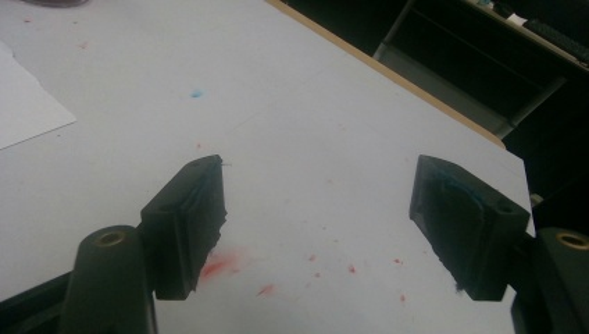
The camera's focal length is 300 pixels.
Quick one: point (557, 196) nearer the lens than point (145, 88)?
no
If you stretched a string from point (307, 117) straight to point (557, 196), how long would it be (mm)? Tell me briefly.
Around 1681 mm.
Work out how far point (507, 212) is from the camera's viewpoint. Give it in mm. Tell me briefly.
About 67 mm from the camera.
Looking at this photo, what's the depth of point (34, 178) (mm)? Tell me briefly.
Roughly 154 mm from the viewpoint.
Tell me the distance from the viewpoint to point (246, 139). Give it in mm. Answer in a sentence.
I'd estimate 234 mm.
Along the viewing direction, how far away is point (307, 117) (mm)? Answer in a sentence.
Point (307, 117) sits about 287 mm away.
